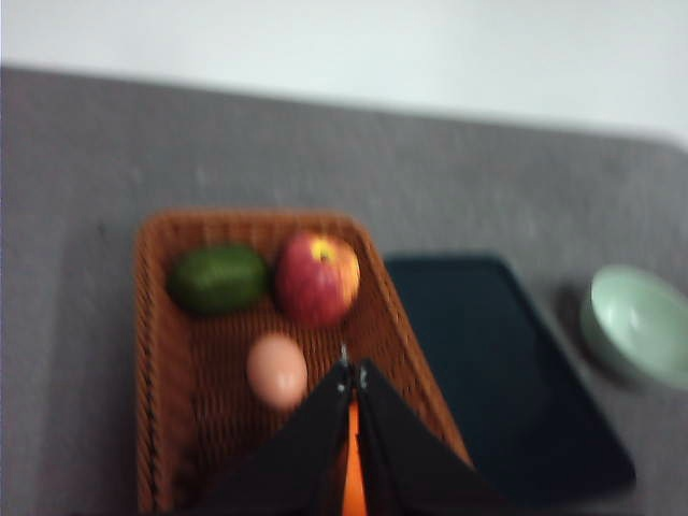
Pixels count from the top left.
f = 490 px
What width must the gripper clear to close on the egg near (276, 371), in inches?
About 1.7 in.
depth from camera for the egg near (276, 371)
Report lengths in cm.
About 34.5 cm.
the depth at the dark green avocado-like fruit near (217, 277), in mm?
About 375 mm.
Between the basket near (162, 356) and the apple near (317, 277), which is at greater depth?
The apple.
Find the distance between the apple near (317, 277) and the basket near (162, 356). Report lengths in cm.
About 12.3 cm.
